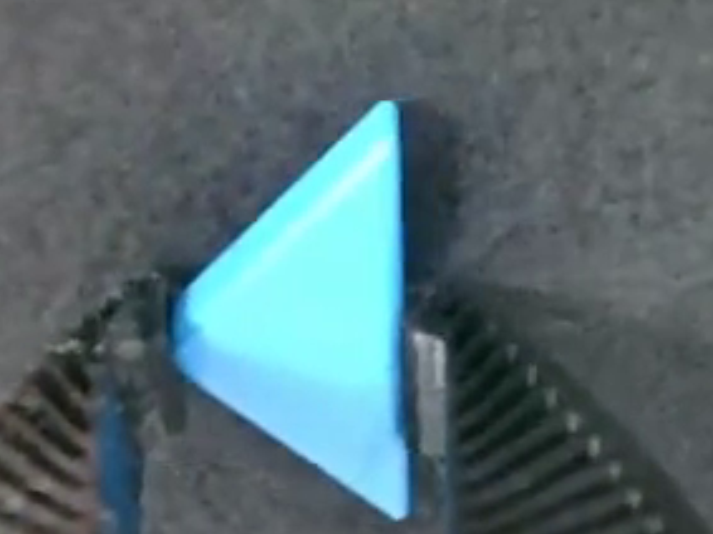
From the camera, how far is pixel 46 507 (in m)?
0.096

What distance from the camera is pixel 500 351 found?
11.1 centimetres

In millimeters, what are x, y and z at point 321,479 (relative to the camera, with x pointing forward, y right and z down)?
(139, -4, 25)

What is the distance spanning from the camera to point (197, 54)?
110 mm

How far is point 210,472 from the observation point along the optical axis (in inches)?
5.50

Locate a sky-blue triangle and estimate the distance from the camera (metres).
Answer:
(321,321), 0.114 metres

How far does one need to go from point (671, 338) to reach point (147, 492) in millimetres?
65

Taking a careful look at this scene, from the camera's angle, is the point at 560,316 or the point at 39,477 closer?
the point at 39,477

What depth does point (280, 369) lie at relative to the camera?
11.8 cm

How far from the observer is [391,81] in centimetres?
10.9

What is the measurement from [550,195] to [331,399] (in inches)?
1.20

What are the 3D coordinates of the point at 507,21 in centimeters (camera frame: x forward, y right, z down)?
(10.4, 1.4, -2.3)

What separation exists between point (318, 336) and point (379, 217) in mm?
14

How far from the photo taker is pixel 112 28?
10.9cm

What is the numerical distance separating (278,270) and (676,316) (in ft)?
0.140

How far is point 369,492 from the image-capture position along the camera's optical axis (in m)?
0.125
